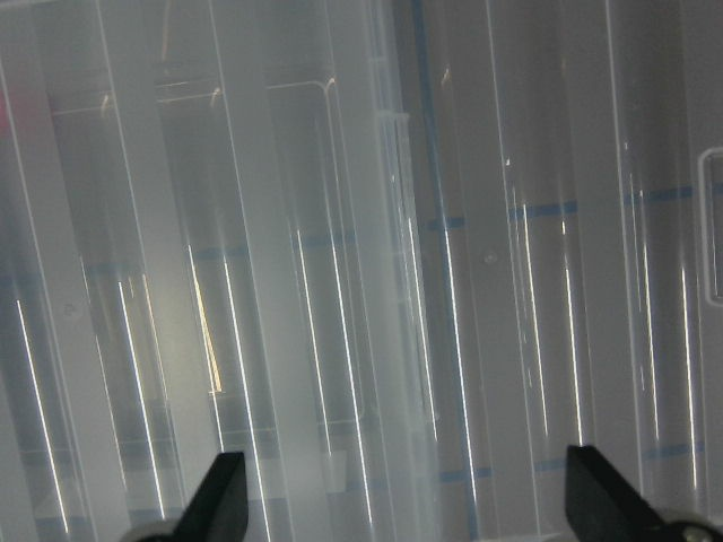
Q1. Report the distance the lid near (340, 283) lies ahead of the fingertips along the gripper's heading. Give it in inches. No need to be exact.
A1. 10 inches

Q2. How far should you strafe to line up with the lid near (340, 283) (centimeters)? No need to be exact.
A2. left by 3 centimeters

